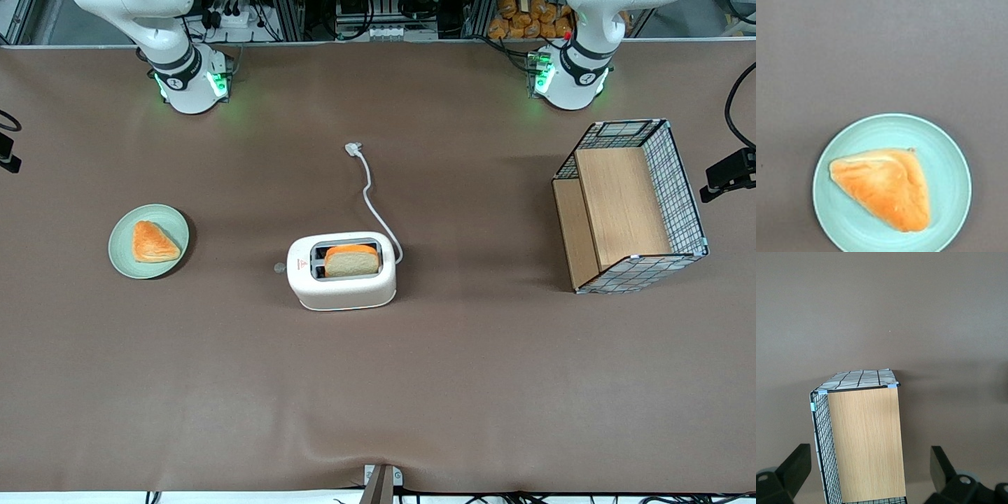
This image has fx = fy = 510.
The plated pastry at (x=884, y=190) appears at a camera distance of six hundred fifteen millimetres.
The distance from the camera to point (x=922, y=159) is six hundred forty-one millimetres.
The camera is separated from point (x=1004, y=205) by six hundred sixty-one millimetres.
